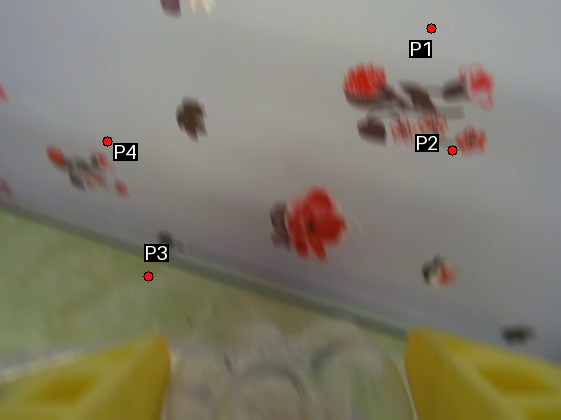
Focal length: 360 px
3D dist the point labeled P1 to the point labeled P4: 35.3 centimeters
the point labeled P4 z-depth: 41.5 centimeters
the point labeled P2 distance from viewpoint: 29.6 centimeters
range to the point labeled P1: 23.9 centimeters
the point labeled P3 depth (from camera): 47.9 centimeters
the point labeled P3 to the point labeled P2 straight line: 39.4 centimeters
